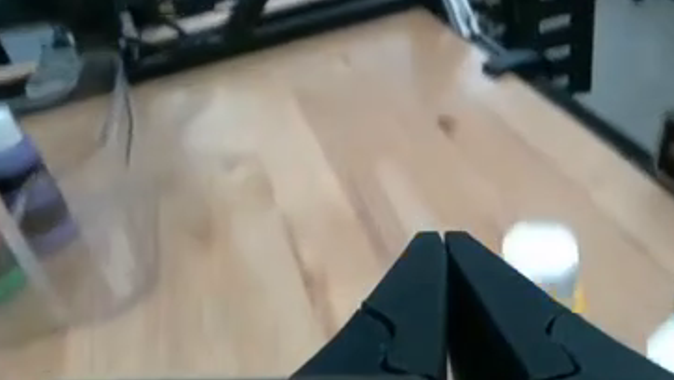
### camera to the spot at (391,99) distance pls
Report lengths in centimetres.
53.5 centimetres.

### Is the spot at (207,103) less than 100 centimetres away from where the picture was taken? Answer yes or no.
Yes.

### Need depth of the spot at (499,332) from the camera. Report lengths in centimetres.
6.9 centimetres.

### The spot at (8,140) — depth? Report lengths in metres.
0.401 metres.

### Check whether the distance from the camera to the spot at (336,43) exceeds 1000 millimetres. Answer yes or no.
No.

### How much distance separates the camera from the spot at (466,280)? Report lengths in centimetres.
8.5 centimetres.

